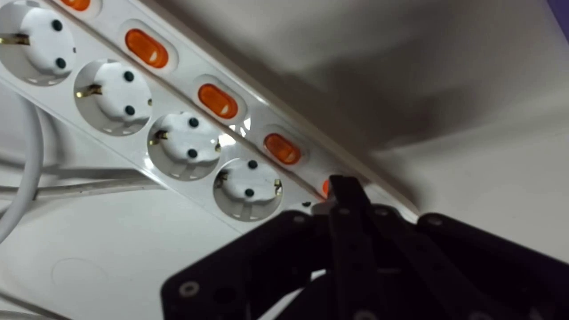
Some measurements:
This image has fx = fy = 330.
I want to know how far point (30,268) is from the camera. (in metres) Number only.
0.250

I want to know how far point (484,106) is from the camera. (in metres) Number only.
0.205

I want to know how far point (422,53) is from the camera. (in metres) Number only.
0.193

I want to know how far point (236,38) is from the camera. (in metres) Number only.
0.190

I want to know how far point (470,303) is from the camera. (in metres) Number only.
0.073

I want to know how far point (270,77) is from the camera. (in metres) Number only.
0.198

